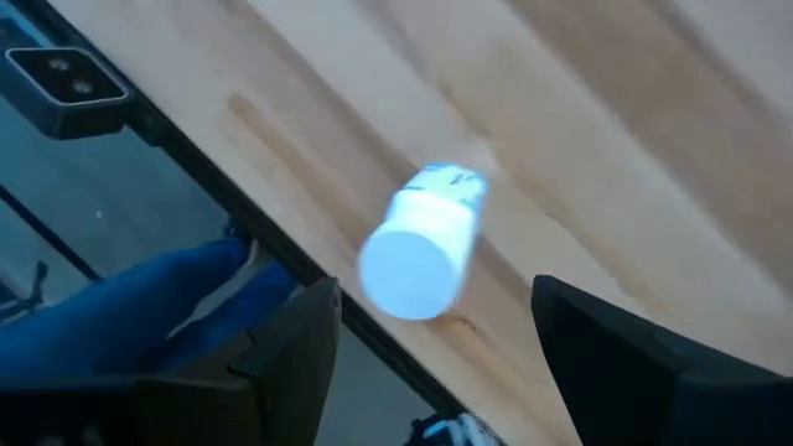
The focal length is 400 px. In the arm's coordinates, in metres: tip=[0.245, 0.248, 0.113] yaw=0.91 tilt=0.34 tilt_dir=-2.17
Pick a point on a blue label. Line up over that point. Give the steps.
Blue label: pixel (449, 182)
Going straight down, the gripper lands at: (500, 180)
Offset right in the picture ≈ -0.019 m
Offset up in the picture ≈ 0.005 m
Picture right, in the arm's axes = (cos(yaw), sin(yaw)) = (cos(0.91), sin(0.91)) = (0.614, 0.790)
Picture up, in the arm's axes = (-sin(yaw), cos(yaw)) = (-0.790, 0.614)
Move = offset right · picture right + offset up · picture up = -0.019 · (0.614, 0.790) + 0.005 · (-0.790, 0.614) = (-0.016, -0.012) m
Goal = tip + move = (0.245, 0.248) + (-0.016, -0.012) = (0.229, 0.236) m
Distance to move = √((-0.016)² + (-0.012)²) = 0.02000 m
Lined up before moving (within 0.02 m)? 0.02000 ≥ 0.02, so no
